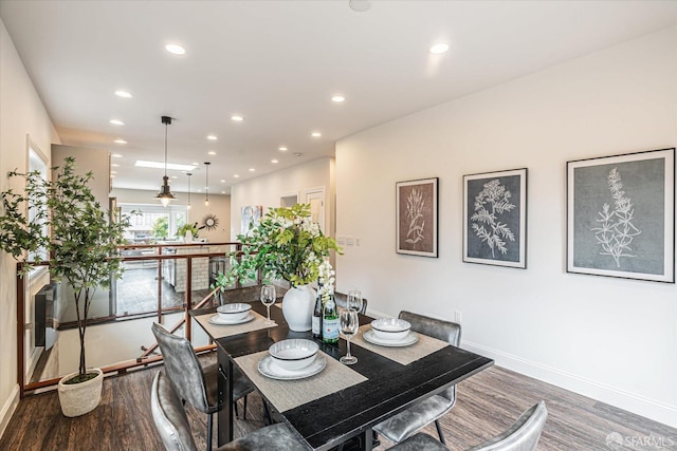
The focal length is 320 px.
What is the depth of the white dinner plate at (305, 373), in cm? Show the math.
Endpoints: (257, 368), (325, 367)
Physical size ≈ 28.7 cm
Apparent size = √((325 − 257)² + (368 − 367)²) = 68 px
Distance from the camera = focal length × physical size / apparent size = 320 × 28.7 / 68 = 135.1 cm
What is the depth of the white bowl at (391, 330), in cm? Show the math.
Endpoints: (371, 326), (410, 329)
Physical size ≈ 21.9 cm
Apparent size = √((410 − 371)² + (329 − 326)²) = 39 px
Distance from the camera = focal length × physical size / apparent size = 320 × 21.9 / 39 = 179.7 cm
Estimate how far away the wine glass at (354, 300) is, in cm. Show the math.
Endpoints: (356, 290), (356, 311)
Physical size ≈ 11.5 cm
Apparent size = 311 − 290 = 21 px
Distance from the camera = focal length × physical size / apparent size = 320 × 11.5 / 21 = 175.2 cm
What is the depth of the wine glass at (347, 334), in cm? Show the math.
Endpoints: (348, 308), (349, 365)
Physical size ≈ 26.2 cm
Apparent size = √((349 − 348)² + (365 − 308)²) = 57 px
Distance from the camera = focal length × physical size / apparent size = 320 × 26.2 / 57 = 147.1 cm
